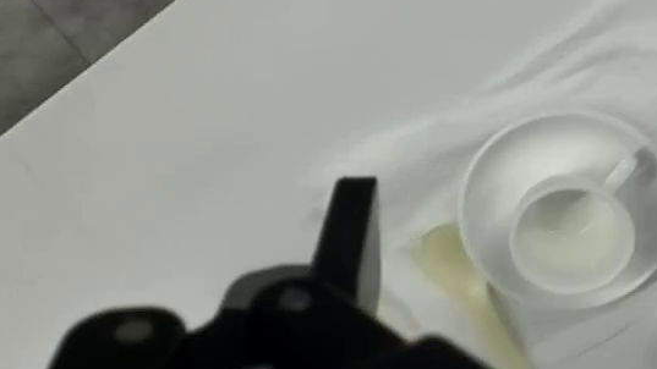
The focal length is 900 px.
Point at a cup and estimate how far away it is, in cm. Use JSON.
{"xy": [571, 235], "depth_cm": 48.2}
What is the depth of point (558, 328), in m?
0.52
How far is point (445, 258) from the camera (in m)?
0.50
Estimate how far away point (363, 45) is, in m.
0.49
